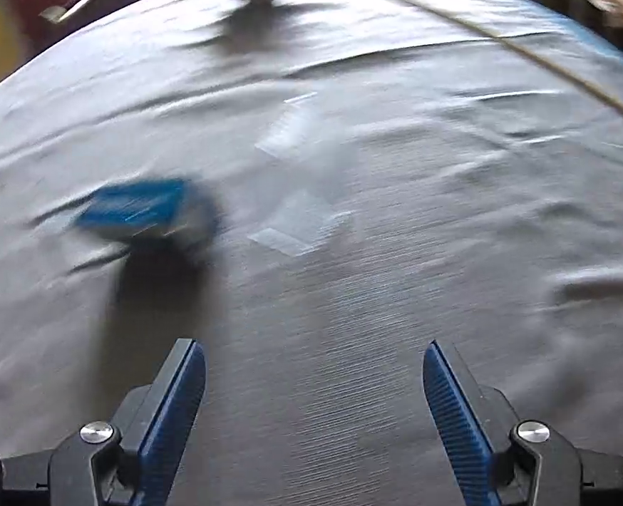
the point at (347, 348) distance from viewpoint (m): 0.225
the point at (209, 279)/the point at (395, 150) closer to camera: point at (209, 279)
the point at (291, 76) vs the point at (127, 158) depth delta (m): 0.056
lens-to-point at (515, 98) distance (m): 0.357
